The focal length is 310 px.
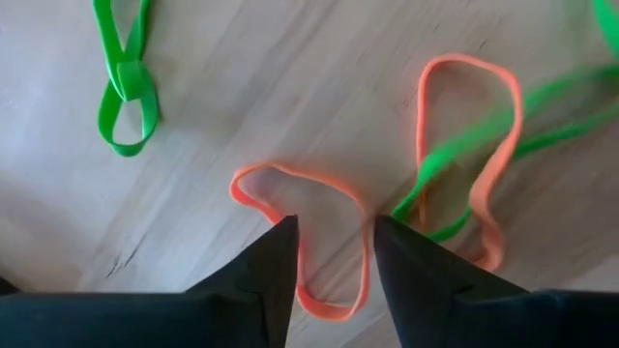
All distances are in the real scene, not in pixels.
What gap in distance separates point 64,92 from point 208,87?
0.189ft

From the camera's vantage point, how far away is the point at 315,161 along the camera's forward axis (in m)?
0.11

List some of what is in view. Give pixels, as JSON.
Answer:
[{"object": "orange band", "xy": [319, 232]}, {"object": "green band", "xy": [127, 88]}]

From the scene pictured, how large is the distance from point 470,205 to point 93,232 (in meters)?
0.15

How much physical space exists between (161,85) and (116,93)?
15 mm

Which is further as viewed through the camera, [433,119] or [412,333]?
[433,119]

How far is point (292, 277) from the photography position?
0.09 m

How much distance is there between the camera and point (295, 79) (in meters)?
0.10

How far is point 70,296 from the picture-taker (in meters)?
0.04

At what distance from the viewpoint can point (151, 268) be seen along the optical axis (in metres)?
0.14

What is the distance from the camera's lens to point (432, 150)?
4.05 inches

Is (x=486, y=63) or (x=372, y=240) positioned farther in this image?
(x=372, y=240)

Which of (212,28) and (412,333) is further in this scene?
(212,28)

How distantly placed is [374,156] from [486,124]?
0.04 m

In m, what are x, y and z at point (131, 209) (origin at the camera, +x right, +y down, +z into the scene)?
(-0.074, 0.013, 0.127)

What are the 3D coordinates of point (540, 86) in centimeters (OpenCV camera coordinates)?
(6.9, -2.7, 9.3)

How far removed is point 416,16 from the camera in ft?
0.30

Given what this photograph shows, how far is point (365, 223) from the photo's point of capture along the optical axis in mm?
114
